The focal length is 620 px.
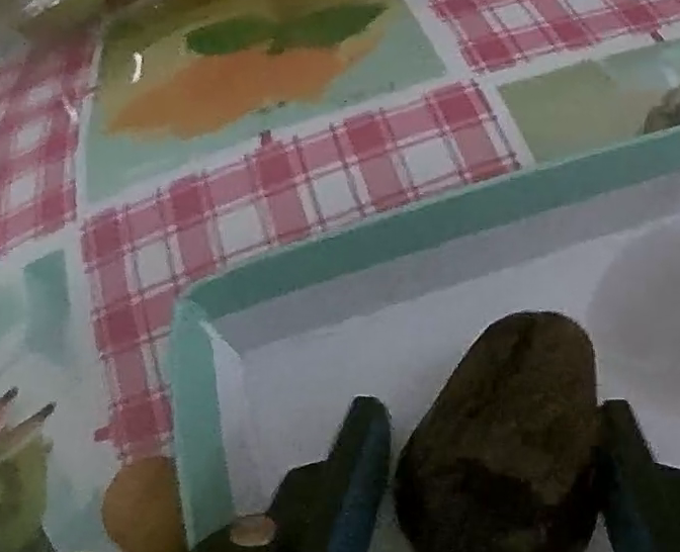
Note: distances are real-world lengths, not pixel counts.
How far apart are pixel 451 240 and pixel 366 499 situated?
0.061 meters

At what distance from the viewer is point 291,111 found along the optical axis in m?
0.179

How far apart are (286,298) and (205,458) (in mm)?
39

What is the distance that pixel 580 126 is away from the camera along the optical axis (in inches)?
6.21

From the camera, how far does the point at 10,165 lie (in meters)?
0.199

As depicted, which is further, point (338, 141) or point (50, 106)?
point (50, 106)

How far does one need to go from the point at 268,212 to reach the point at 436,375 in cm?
6.3

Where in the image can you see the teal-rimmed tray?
[676,158]

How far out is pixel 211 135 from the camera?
18.1 centimetres

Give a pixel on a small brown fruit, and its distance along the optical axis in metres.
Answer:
[142,507], 0.117 metres

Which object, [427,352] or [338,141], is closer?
[427,352]

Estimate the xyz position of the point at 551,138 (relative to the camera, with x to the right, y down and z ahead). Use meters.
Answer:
(0.056, -0.037, 0.158)

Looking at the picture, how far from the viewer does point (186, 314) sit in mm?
125

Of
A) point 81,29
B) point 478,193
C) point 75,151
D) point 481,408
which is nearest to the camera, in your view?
point 481,408

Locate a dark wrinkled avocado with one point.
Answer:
(501,456)

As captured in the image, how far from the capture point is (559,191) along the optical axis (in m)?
0.129

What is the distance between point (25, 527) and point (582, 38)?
215 millimetres

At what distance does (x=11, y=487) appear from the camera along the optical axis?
0.483ft

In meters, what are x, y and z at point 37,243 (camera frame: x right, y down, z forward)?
(-0.095, -0.009, 0.178)

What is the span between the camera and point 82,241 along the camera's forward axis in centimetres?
17.4
